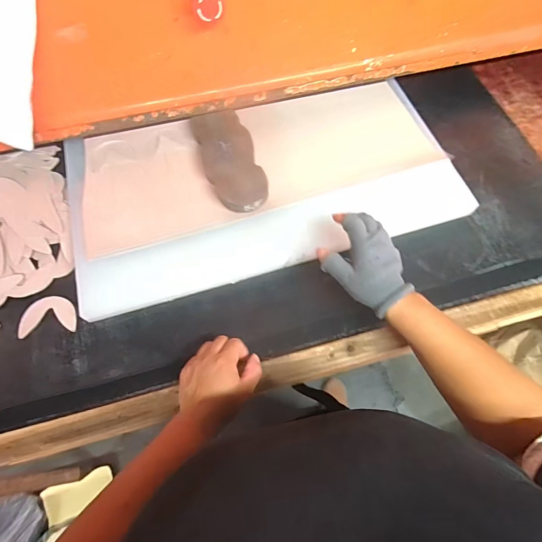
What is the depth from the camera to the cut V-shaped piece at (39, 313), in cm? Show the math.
Opposite edges: (18, 324), (77, 316)
Actual span across the line of sight ≈ 8.2 cm
Apparent span = sqrt((77 - 18)^2 + (324 - 316)^2) = 60 px
Focal length ≈ 360 px
Distance from the camera = focal length * actual span / apparent span = 360 * 8.2 / 60 = 49.2 cm
